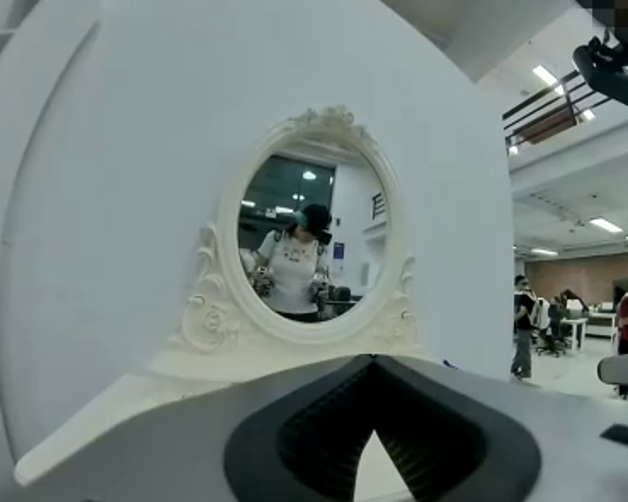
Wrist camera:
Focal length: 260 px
> Depth-wise, pixel (598, 135) or pixel (502, 24): which comes first? Format: JSON
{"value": "pixel (598, 135)"}
> What's the z-distance of pixel (310, 346) from the camera? [centimeters] Format: JSON
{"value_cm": 69}
> Where along the depth axis is pixel (567, 307), counting from the camera? [centimeters] Format: JSON
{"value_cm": 390}
> In terms of distance to the camera, which is greater: pixel (349, 142) or pixel (467, 21)? Format: JSON
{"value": "pixel (467, 21)"}
> What depth does the camera see pixel (387, 145) at? [centimeters] Format: JSON
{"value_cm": 82}
